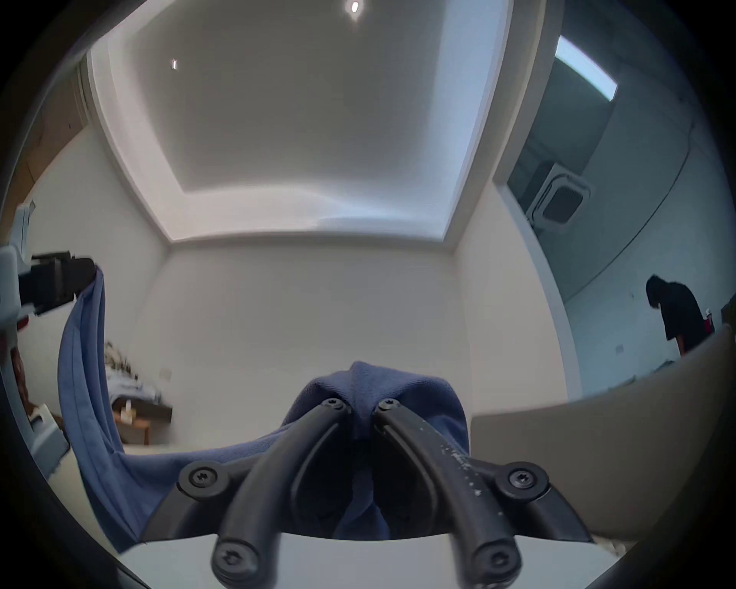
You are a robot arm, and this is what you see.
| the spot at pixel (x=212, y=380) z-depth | 1.31m |
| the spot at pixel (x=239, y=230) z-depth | 1.86m |
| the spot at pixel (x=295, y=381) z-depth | 1.36m |
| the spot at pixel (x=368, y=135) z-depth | 1.30m |
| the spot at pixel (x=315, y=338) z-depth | 1.52m |
